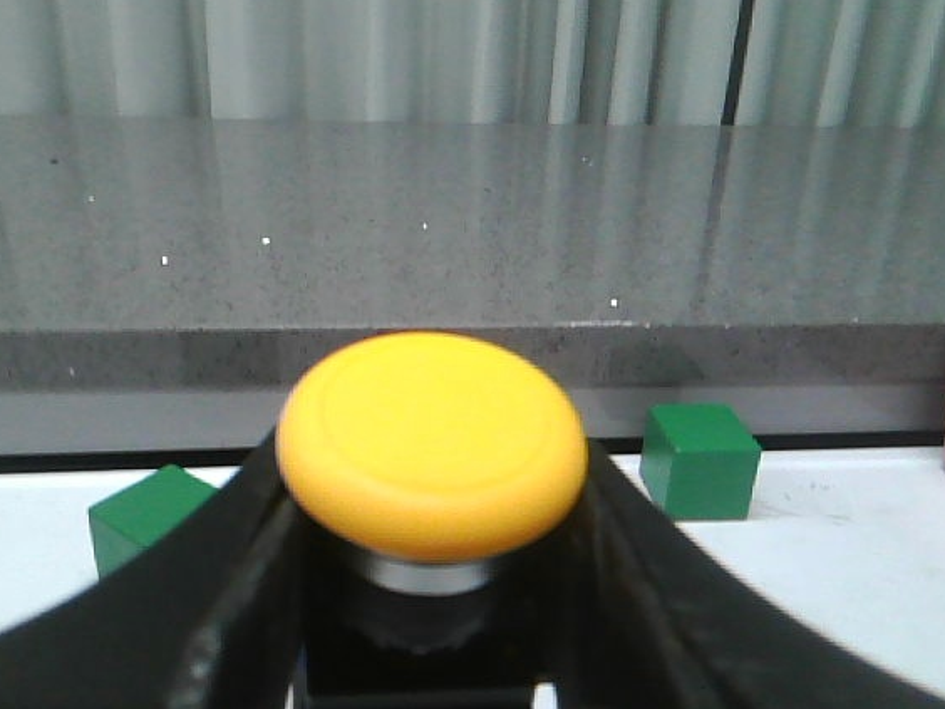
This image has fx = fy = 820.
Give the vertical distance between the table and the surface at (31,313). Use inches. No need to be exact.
around 4 inches
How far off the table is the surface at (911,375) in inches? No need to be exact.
around 2 inches
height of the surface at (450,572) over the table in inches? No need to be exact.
around 9 inches
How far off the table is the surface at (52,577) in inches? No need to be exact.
around 0 inches
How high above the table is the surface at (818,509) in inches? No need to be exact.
around 0 inches
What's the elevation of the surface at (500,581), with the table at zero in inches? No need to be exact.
around 9 inches
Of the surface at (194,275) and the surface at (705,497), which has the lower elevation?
the surface at (705,497)
